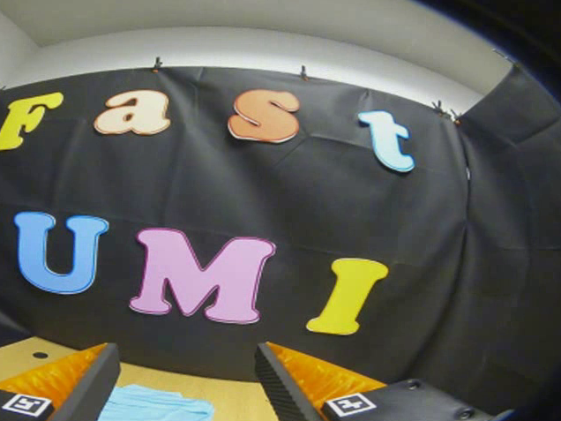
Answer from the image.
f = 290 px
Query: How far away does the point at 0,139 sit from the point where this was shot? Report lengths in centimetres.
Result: 58.7 cm.
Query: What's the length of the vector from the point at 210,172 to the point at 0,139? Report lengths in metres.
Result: 0.788 m.
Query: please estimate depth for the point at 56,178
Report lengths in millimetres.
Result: 663 mm.
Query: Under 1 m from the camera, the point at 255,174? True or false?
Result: True.
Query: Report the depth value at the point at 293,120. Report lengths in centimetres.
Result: 83.6 cm.
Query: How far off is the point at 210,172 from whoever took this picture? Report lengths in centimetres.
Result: 75.8 cm.
